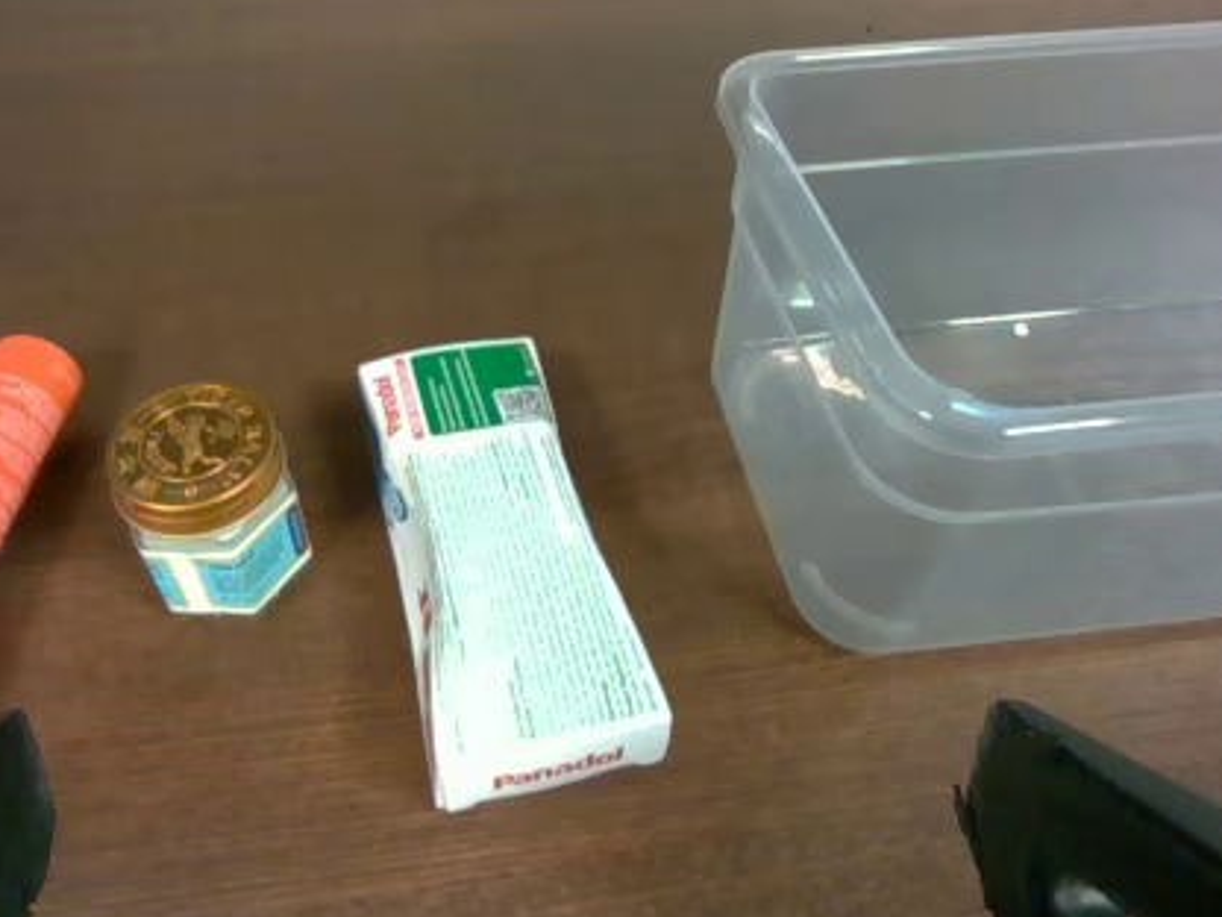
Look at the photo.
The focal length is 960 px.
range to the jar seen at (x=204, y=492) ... 22cm
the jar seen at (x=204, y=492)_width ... 4cm
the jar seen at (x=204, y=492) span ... 6cm
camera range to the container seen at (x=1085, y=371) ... 31cm
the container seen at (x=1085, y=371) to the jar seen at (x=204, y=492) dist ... 27cm
